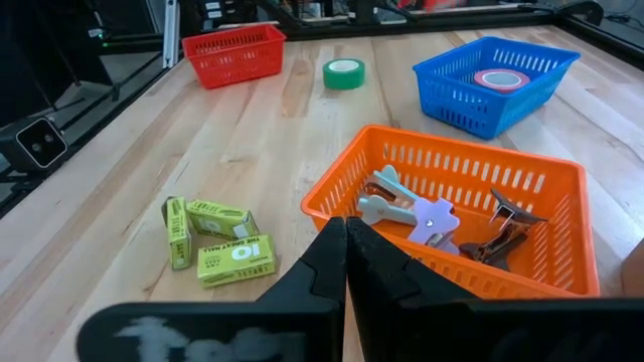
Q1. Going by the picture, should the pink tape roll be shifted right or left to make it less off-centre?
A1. Left.

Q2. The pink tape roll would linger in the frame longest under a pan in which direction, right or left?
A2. Right.

